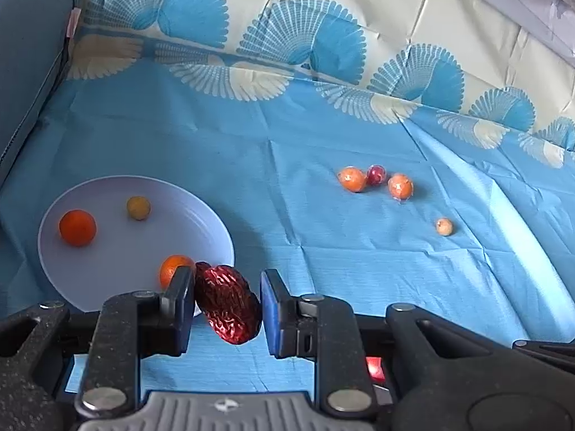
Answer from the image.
(1) Suppose a robot must pull the pale blue plate @ (127, 251), not push it, so it ends up further off-centre in the image. Which side of the pale blue plate @ (127, 251) should the gripper hold, right or left?
Solution: Left
(2) Suppose someone at the camera is told the red fruit @ (233, 311) is rightward of the small yellow fruit @ (140, 207). Were they told the truth?
Solution: Yes
(3) Sweeping the gripper from the image's right edge toward its left edge, which object does it meet first, the small yellow fruit @ (140, 207) or the red fruit @ (233, 311)?
Solution: The red fruit
